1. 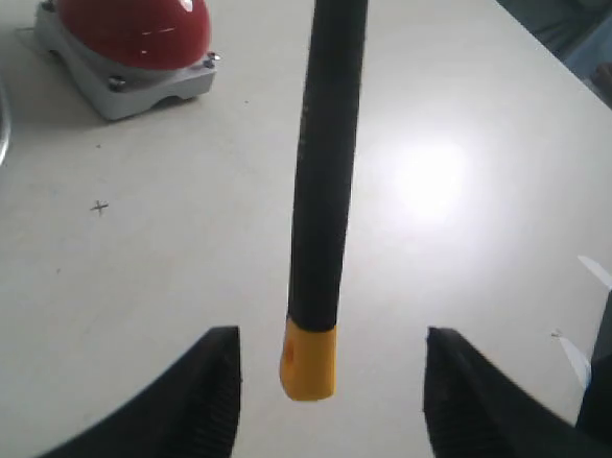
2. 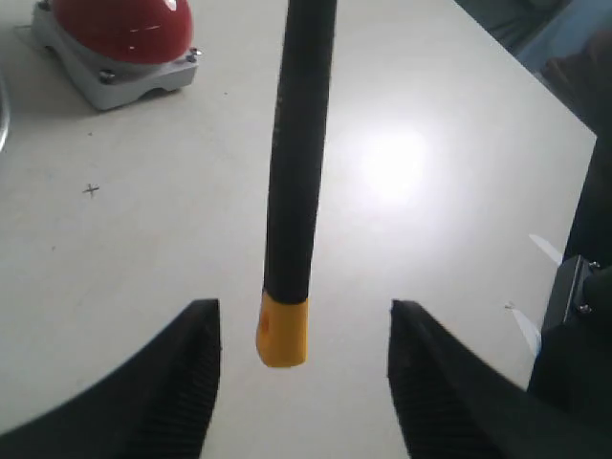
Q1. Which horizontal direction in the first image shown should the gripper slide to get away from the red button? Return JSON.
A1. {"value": "right"}

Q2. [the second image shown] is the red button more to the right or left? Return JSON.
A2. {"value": "left"}

